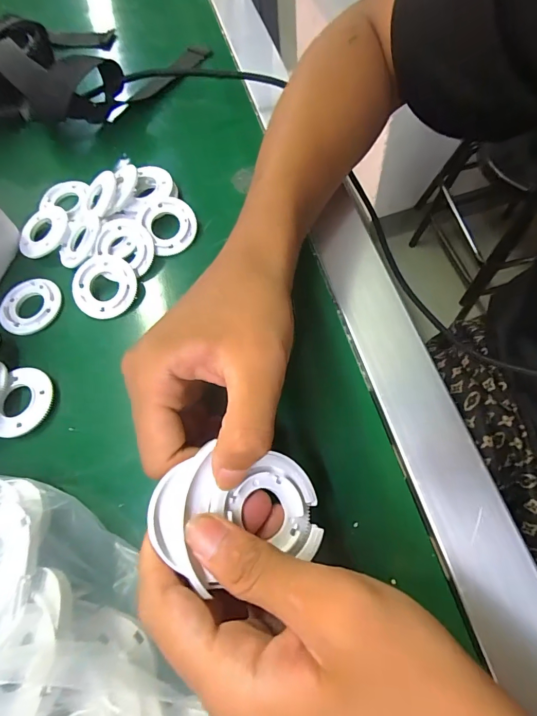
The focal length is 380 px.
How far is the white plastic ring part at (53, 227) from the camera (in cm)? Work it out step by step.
Edges: (43, 208), (43, 257)
Actual size ≈ 3.6 cm
Size in pixels = 257 − 208 = 49 px
Depth = focal length × actual size ÷ size in pixels = 380 × 3.6 ÷ 49 = 27.9 cm
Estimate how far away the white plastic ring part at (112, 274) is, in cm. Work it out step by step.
Edges: (72, 287), (138, 287)
Actual size ≈ 4.5 cm
Size in pixels = 138 − 72 = 66 px
Depth = focal length × actual size ÷ size in pixels = 380 × 4.5 ÷ 66 = 25.9 cm
